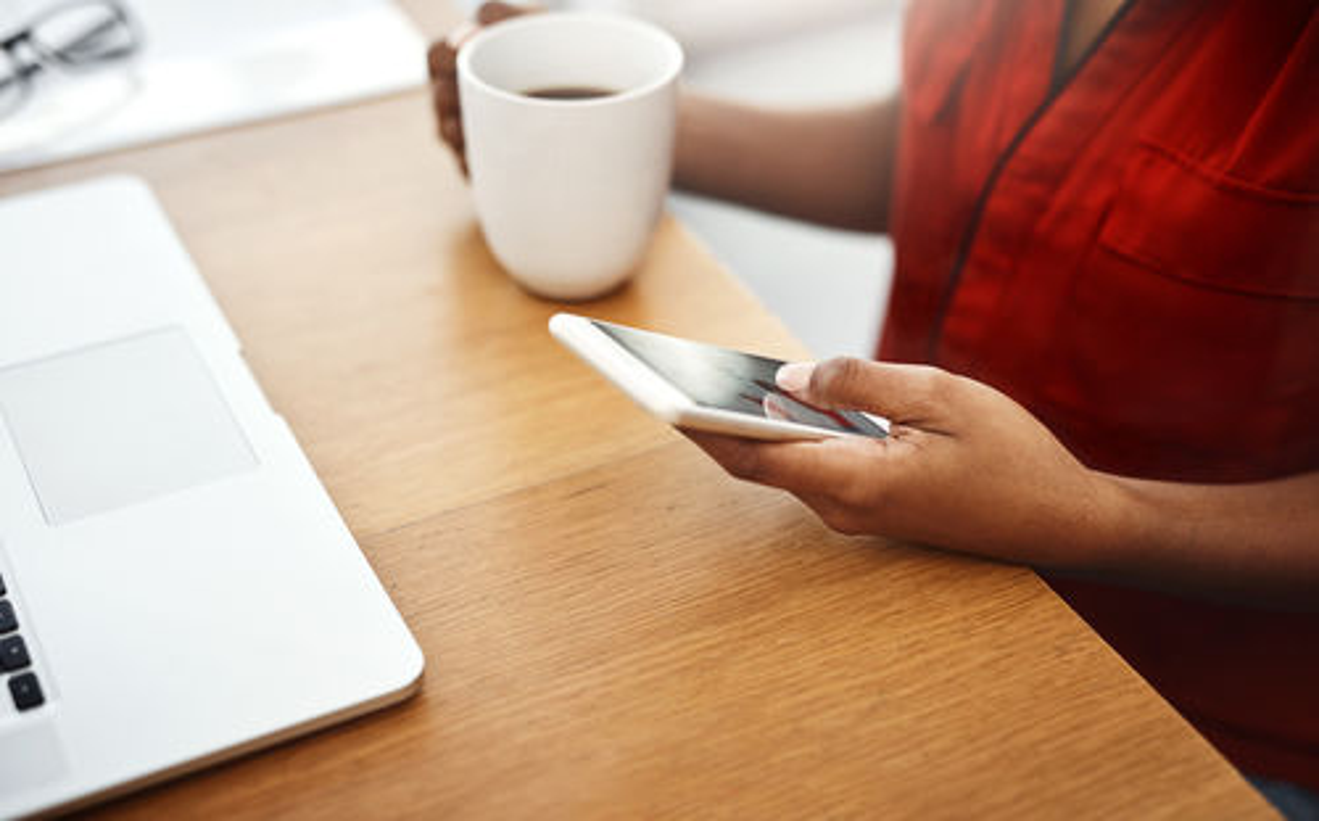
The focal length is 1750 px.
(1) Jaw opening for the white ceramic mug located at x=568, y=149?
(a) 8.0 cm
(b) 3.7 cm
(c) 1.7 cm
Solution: (a) 8.0 cm
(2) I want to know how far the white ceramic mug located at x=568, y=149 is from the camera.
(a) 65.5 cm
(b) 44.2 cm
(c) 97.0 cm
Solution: (a) 65.5 cm
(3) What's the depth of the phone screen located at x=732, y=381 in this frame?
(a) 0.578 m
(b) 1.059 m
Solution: (a) 0.578 m
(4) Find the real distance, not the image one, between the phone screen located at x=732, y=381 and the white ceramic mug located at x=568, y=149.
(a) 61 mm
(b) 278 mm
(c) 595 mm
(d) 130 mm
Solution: (d) 130 mm
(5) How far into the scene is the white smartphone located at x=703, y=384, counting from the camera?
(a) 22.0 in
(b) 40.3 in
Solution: (a) 22.0 in
